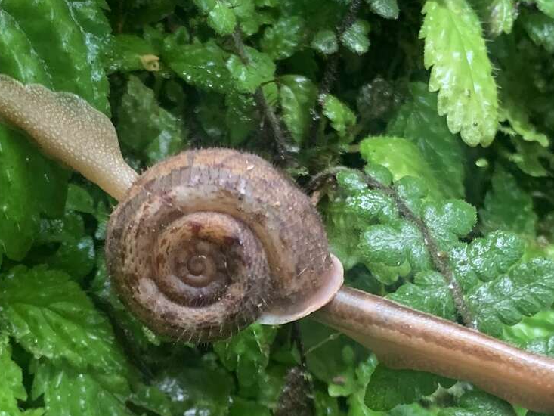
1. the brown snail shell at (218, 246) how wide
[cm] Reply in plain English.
A grasp on the brown snail shell at (218, 246) requires a jaw opening of about 2.8 cm.
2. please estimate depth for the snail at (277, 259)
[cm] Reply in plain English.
The snail at (277, 259) sits 14.1 cm from the camera.
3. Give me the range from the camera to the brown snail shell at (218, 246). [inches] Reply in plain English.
The camera sees the brown snail shell at (218, 246) at a depth of 5.4 in.
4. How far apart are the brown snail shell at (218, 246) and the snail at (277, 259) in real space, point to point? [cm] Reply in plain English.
The estimated distance from the snail at (277, 259) to the brown snail shell at (218, 246) is 0.9 cm.
